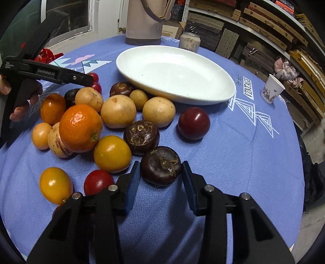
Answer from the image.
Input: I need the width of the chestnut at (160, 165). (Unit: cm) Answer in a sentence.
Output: Measured across, the chestnut at (160, 165) comes to 3.8cm.
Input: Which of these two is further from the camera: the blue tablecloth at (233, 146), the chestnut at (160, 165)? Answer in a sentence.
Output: Depth comparison of the blue tablecloth at (233, 146) and the chestnut at (160, 165): the farther is the blue tablecloth.
